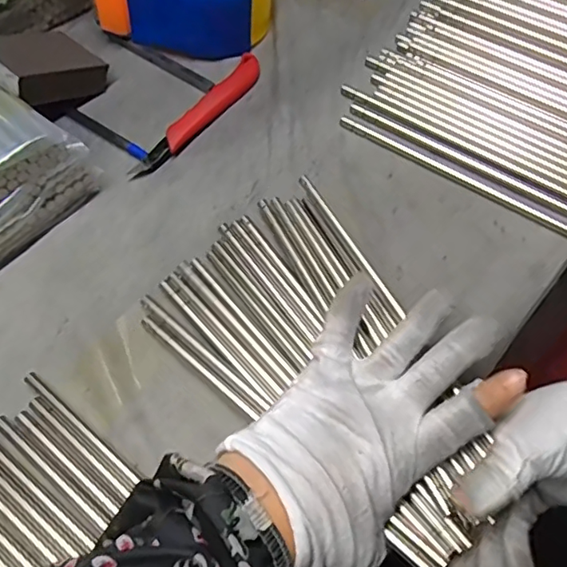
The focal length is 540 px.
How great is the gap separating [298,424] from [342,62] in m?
0.33

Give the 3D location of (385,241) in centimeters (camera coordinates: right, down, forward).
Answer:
(7.1, -2.9, 37.8)

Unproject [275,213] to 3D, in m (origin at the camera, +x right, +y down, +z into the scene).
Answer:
(-0.006, -0.049, 0.381)

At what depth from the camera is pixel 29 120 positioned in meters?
0.35

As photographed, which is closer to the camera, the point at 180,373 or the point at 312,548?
the point at 312,548

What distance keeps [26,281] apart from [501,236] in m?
0.33

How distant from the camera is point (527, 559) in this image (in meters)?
0.29

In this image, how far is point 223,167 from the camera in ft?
1.36

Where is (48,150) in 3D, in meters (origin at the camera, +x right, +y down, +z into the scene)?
(-0.151, -0.085, 0.349)

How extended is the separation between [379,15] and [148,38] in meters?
0.21

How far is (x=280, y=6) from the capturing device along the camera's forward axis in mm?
493

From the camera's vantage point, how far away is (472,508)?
257 millimetres

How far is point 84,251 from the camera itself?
381mm

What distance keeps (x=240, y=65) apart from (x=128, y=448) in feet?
1.05

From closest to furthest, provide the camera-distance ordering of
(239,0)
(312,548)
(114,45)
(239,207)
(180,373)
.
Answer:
(312,548)
(180,373)
(239,207)
(239,0)
(114,45)

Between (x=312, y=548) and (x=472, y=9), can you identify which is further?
(x=472, y=9)

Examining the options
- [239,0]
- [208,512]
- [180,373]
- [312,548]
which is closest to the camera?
[208,512]

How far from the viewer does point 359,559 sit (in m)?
0.26

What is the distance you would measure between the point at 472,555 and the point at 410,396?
94 mm

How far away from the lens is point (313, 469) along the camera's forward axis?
248 millimetres

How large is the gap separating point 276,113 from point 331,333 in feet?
0.71

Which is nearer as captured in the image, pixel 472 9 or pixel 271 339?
pixel 271 339

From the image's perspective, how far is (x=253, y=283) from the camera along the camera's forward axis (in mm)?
356
